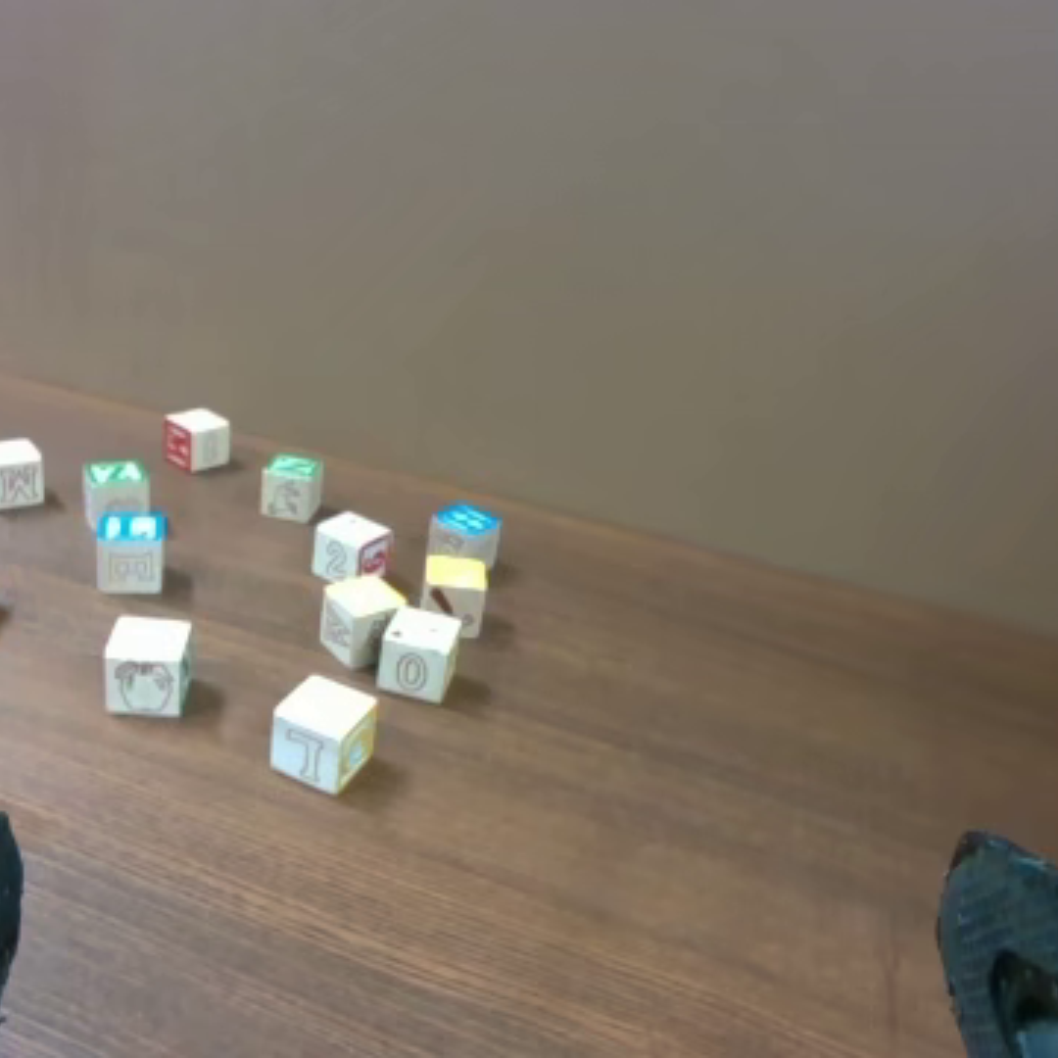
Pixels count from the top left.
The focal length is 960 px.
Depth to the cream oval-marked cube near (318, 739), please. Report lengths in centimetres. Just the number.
35.7
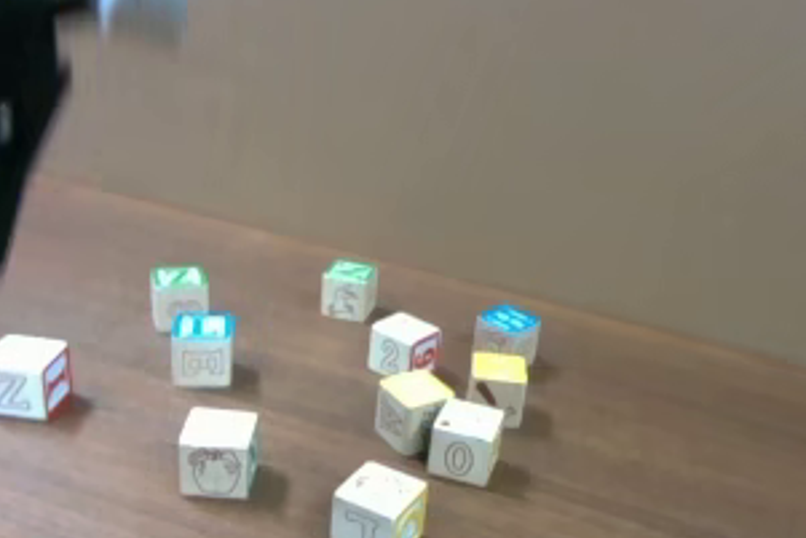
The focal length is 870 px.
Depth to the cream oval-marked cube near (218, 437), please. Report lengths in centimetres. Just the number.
38.5
